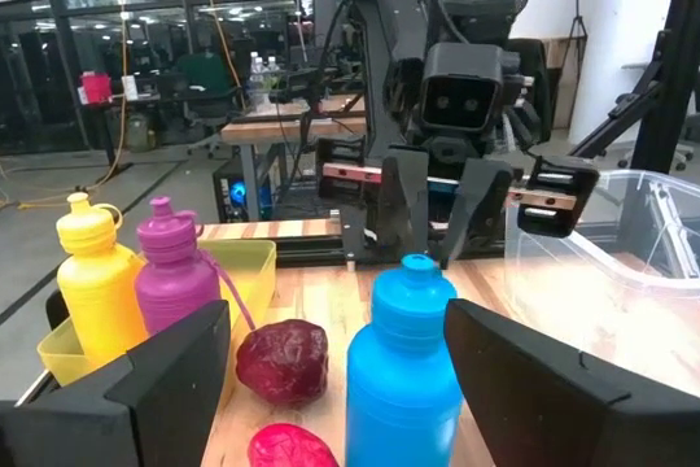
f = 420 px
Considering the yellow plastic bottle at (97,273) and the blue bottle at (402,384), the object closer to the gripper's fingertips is the blue bottle.
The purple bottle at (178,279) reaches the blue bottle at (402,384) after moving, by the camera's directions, 0.161 metres to the right, 0.048 metres down and 0.114 metres back.
